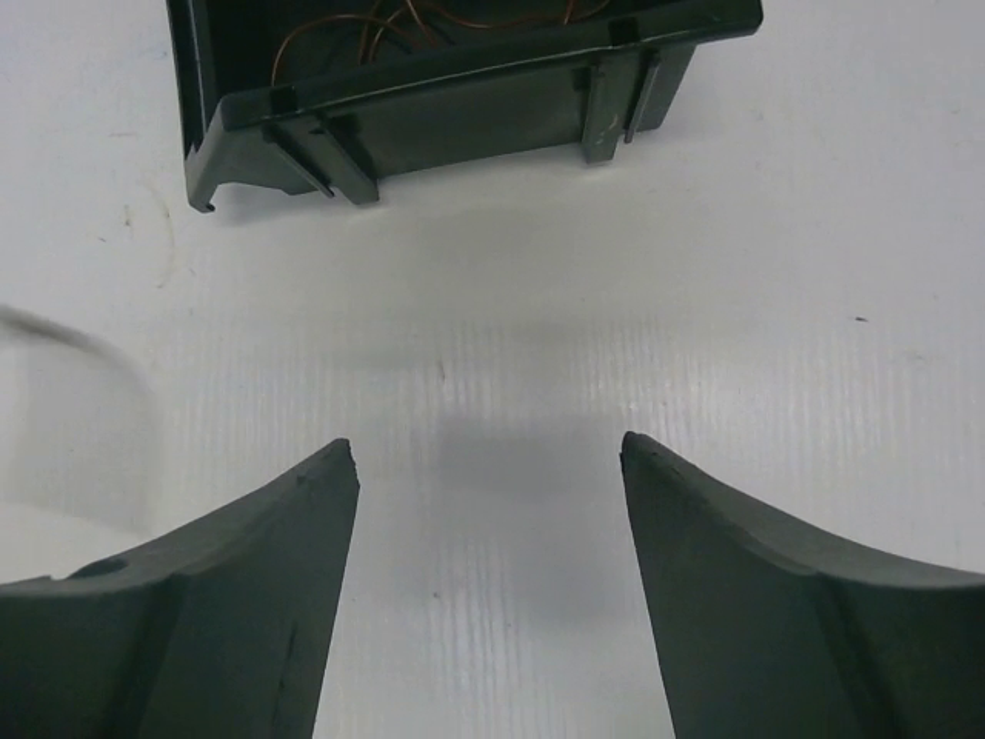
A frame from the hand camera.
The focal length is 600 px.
Relative to where the hand is now, is the black plastic bin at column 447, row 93 left or right?
left

Project the fingertip-to-black plastic bin vector onto the approach axis: how long is it in centimeters?
roughly 8.0 cm

